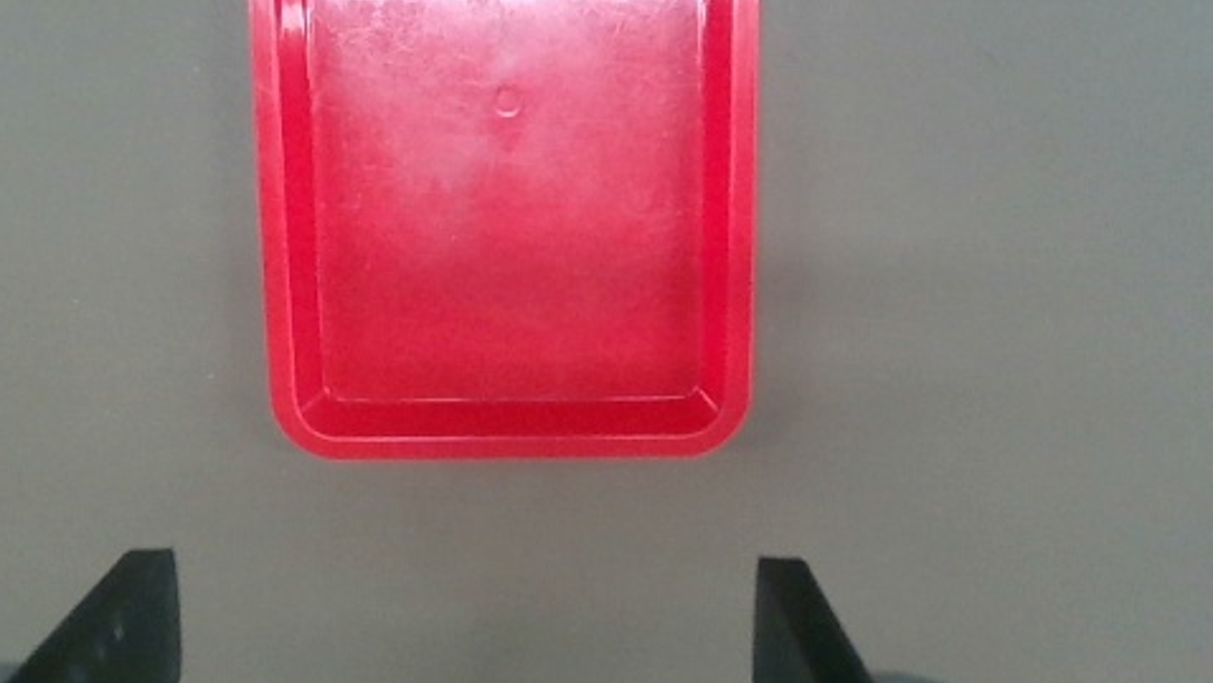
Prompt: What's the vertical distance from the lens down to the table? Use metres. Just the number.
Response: 0.550

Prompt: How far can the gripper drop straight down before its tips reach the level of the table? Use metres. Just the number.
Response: 0.397

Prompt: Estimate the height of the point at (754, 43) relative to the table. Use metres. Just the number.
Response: 0.025

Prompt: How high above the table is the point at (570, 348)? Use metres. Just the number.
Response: 0.000

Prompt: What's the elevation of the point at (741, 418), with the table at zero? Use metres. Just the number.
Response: 0.027

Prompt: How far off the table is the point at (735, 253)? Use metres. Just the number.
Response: 0.022

